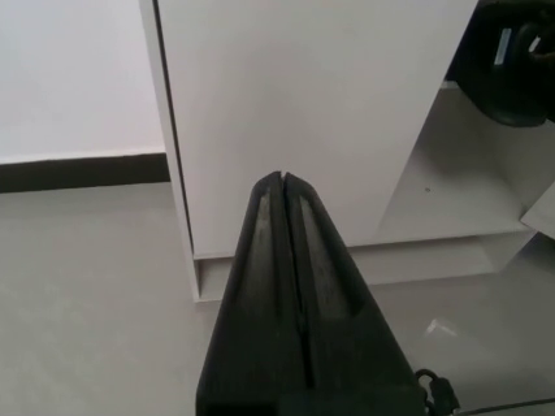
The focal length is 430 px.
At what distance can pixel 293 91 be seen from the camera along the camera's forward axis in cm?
32.8

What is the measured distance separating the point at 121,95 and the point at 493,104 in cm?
44.3

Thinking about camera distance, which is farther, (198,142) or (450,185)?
(450,185)

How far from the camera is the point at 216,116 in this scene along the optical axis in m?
0.332

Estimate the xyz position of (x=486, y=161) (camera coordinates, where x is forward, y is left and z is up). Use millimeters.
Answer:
(592, -282, 63)

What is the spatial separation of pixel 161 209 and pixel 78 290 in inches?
6.67

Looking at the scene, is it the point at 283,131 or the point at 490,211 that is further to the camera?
the point at 490,211

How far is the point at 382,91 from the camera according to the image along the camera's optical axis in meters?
0.344

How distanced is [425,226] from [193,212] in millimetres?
291

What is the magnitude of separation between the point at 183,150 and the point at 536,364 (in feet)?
1.845

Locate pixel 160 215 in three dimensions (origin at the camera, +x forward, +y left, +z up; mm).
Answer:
(652, 184, -11)

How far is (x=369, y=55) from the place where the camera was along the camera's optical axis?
1.034ft

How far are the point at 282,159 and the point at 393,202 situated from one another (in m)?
0.222

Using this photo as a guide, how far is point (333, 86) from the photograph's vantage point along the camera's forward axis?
331mm

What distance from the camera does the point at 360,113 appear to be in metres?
0.359

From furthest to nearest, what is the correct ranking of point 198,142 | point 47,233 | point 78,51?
point 47,233, point 78,51, point 198,142

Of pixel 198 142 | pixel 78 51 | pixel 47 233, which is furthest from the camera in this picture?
pixel 47 233

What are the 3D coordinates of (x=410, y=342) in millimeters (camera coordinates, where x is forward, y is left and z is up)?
(597, -181, -185)

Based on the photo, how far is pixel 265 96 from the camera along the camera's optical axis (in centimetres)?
32.7

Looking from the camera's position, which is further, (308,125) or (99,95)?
(99,95)

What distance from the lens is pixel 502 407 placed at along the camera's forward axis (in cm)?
56.8

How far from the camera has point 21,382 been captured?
504 mm

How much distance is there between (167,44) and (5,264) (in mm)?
479
